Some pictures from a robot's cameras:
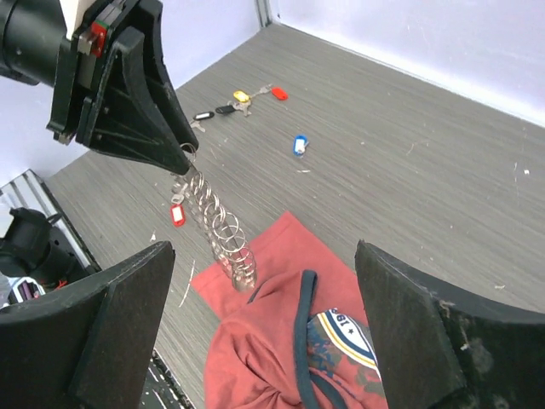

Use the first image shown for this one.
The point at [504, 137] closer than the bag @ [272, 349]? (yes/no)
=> No
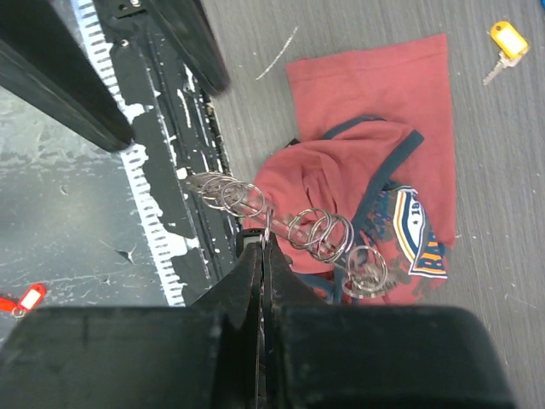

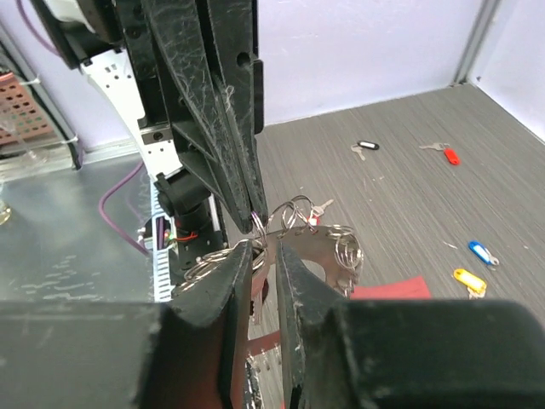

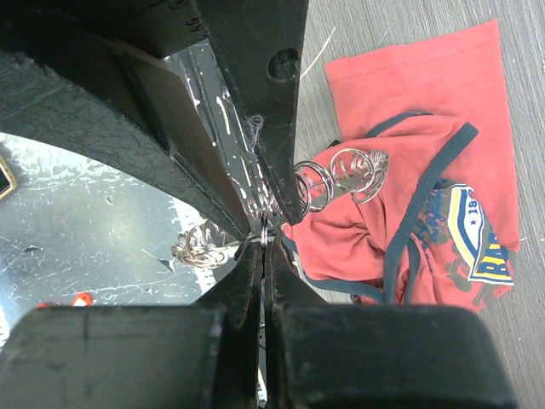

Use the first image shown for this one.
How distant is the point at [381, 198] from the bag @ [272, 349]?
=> 30.4 cm
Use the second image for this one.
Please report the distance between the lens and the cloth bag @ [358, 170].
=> 38.6 cm
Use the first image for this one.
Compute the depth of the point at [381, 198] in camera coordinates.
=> 54.8 cm
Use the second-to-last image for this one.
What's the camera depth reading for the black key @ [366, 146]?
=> 74.3 cm
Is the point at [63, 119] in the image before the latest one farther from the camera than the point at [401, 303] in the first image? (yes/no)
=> Yes
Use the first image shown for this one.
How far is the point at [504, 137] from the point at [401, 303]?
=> 61.6 cm
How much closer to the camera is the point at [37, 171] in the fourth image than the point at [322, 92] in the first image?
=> 23.8 cm
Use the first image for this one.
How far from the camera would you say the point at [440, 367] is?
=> 7.7 cm
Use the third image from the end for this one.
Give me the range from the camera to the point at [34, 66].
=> 7.1 cm
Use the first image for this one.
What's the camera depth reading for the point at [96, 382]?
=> 8.4 cm
